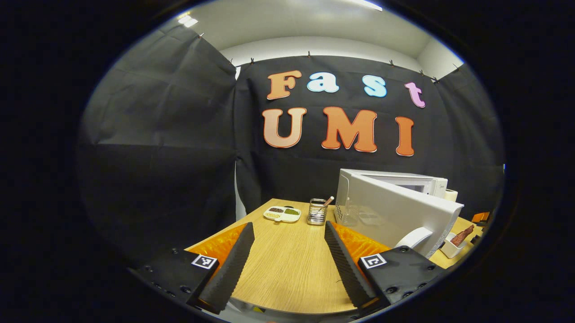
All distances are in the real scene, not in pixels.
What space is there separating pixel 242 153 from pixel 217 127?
0.29 metres

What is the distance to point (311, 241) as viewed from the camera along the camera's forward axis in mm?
396

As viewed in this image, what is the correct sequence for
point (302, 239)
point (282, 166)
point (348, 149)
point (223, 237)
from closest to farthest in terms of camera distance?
point (223, 237) → point (302, 239) → point (348, 149) → point (282, 166)

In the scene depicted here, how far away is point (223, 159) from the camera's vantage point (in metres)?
0.86

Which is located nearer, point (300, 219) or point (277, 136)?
point (300, 219)

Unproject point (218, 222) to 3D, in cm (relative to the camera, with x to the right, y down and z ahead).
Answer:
(-44.9, 43.9, 80.3)

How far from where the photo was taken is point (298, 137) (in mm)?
912

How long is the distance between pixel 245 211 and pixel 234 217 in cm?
10.9

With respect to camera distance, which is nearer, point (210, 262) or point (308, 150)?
point (210, 262)

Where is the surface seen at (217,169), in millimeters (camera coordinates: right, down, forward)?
(-427, 38, 814)

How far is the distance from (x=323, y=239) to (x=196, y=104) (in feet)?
3.15

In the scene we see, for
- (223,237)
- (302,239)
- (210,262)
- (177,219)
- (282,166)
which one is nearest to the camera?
(210,262)

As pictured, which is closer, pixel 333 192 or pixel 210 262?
pixel 210 262

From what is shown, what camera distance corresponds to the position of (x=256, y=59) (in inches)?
40.45

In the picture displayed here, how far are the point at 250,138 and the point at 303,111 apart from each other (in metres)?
0.44

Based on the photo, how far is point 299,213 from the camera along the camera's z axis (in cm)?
62.8

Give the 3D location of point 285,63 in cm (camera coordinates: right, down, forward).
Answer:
(-0.9, -98.5, 94.9)

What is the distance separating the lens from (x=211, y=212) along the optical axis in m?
0.75

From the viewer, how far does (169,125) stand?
491 millimetres

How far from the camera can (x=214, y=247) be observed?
0.290 feet

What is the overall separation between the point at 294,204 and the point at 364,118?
29.84 inches

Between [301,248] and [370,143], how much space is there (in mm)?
798

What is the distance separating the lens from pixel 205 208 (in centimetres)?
70.7
